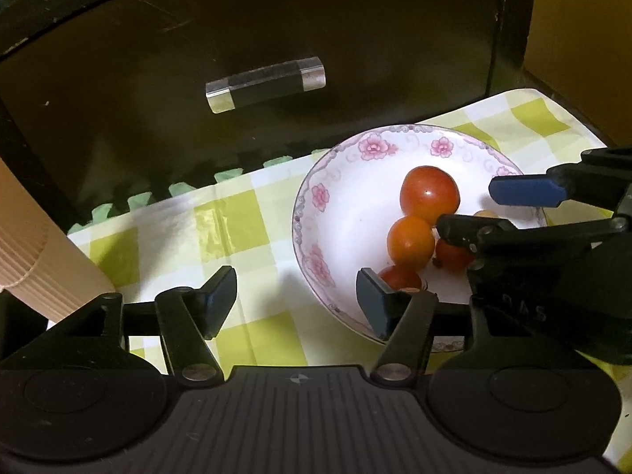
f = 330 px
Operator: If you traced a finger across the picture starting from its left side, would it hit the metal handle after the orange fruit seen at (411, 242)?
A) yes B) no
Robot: B) no
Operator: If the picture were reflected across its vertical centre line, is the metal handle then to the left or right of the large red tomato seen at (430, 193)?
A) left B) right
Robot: B) right
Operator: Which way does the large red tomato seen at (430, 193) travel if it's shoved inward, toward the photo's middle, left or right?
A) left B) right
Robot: A) left
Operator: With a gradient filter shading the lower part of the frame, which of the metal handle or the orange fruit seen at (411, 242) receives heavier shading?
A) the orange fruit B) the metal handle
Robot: A) the orange fruit
